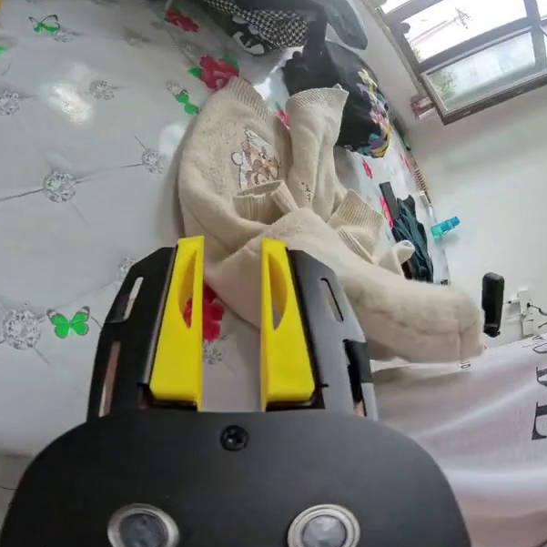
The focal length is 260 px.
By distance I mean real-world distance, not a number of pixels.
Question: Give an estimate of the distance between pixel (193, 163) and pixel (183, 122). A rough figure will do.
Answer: Around 0.09 m, point to point.

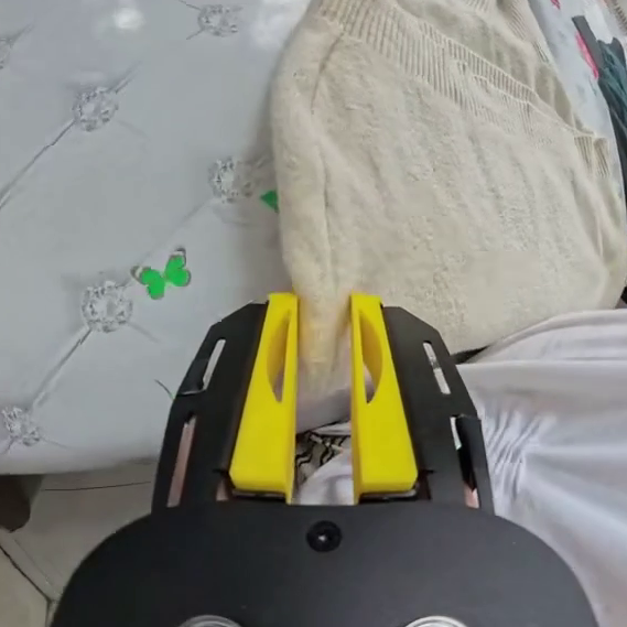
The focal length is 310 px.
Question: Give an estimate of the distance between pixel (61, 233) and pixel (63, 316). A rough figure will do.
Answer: Around 0.06 m, point to point.

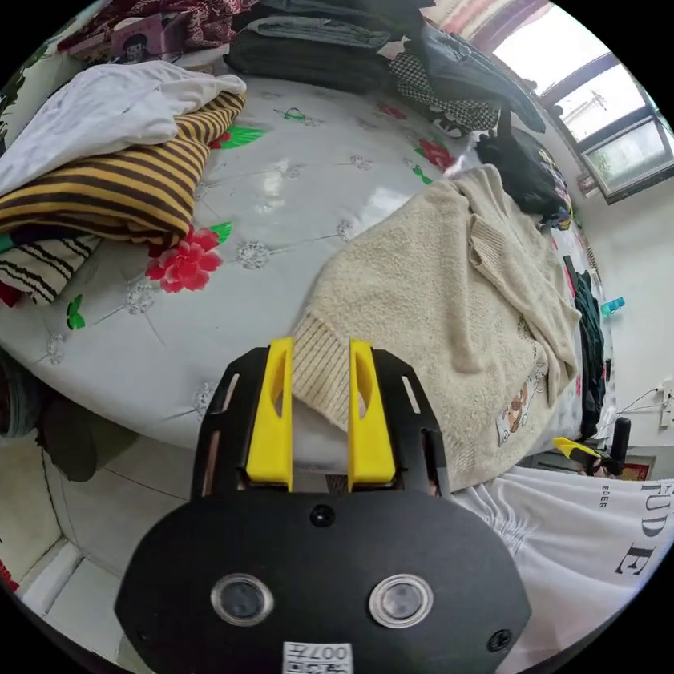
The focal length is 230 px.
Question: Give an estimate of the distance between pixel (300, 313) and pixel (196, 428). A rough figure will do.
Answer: Around 0.15 m, point to point.

